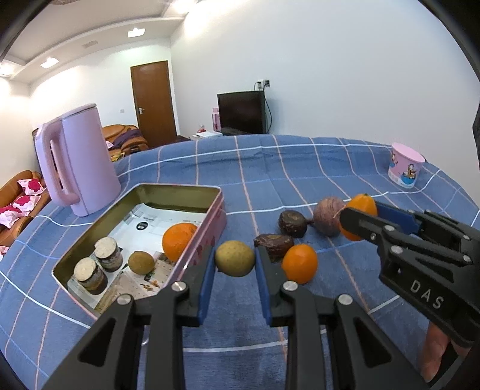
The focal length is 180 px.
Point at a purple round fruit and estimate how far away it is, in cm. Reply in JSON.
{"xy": [327, 210], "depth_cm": 19.3}
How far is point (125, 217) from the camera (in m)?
0.247
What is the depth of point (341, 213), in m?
0.128
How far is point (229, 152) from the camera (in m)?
0.381
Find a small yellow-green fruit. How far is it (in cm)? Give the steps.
Location: (234, 256)
Opposite edges: (234, 240), (234, 276)
Span in the image = 276 - 240 = 36 px
Real span ≈ 2.3 cm
Distance from the camera = focal length × real span / span in the image = 180 × 2.3 / 36 = 11.5 cm
